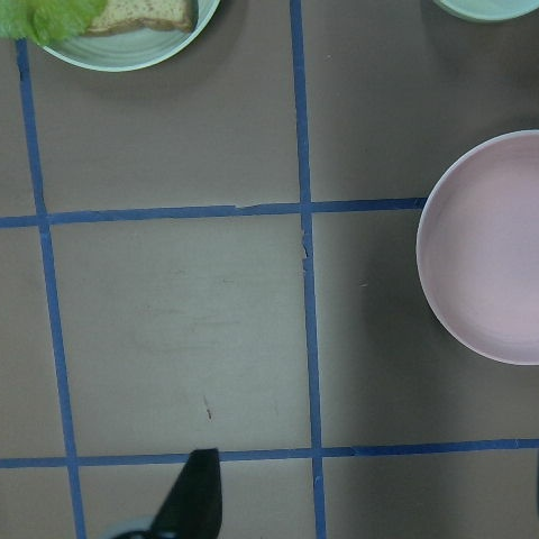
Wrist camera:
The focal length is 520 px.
[request] Report the horizontal and vertical correction that brings the gripper in line with the pink plate located at (493,289). Report lengths in centimeters. Round it. Tell me briefly.
[reply] 13 centimeters right and 1 centimeter up.
[request] Give the distance from the end effector fingertips to the cream-white plate located at (138,49). Report lengths in centimeters. Round it. Use a full sentence.
[reply] The fingertips are 41 centimeters from the cream-white plate located at (138,49).
[request] How far ahead of the fingertips, in the direction they point, is the pink plate located at (493,289) (centimeters)? Round it. Tell me briefly.
[reply] 32 centimeters ahead.
